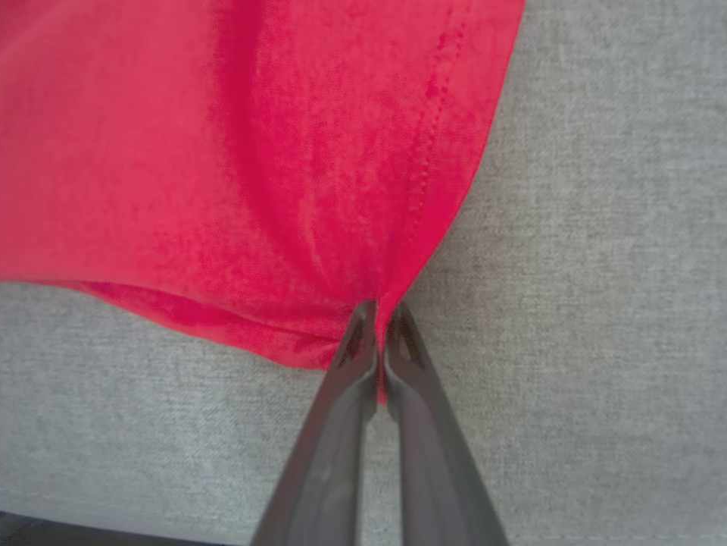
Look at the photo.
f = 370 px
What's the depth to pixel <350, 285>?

Approximately 91 millimeters

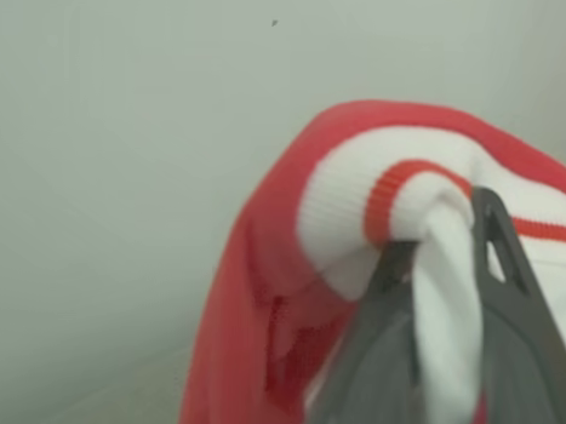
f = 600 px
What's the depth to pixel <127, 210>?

Approximately 548 millimeters

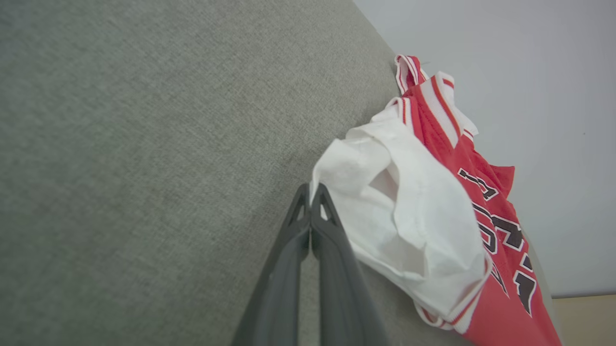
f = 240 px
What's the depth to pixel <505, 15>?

Approximately 414 millimeters

